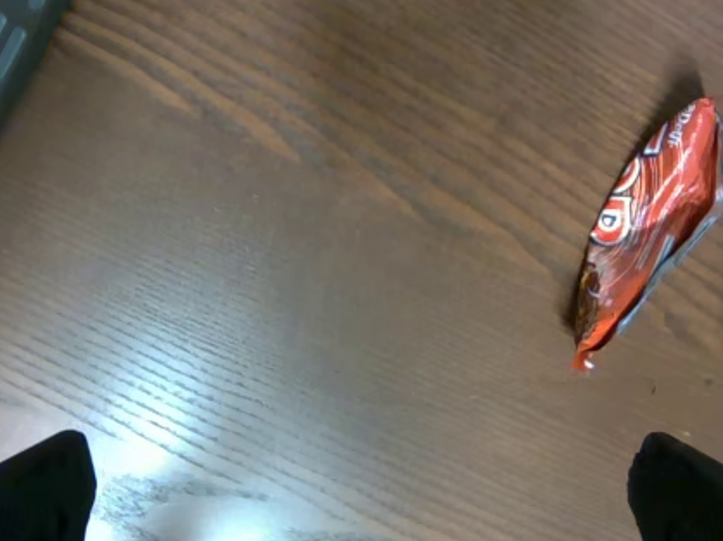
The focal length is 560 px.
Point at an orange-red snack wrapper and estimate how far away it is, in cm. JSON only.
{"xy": [670, 196], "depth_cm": 31.3}
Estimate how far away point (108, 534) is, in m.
0.32
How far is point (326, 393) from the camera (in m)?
0.32
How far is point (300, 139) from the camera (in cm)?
31.0
